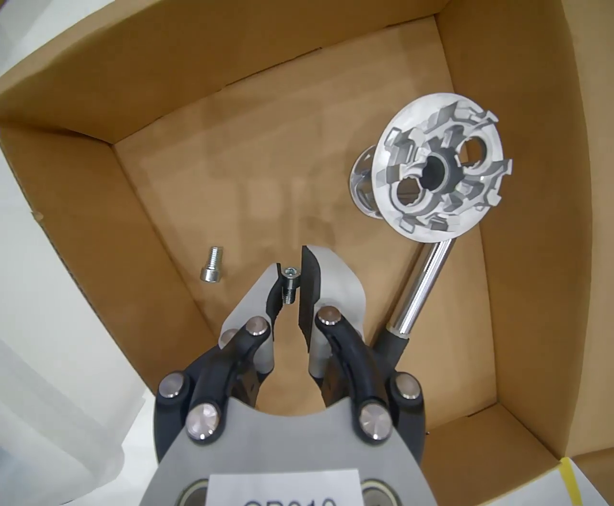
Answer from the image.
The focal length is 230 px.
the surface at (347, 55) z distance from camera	13 centimetres
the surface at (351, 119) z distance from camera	14 centimetres
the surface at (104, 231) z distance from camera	11 centimetres
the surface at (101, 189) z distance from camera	12 centimetres
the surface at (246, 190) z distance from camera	15 centimetres
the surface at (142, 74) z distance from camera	9 centimetres
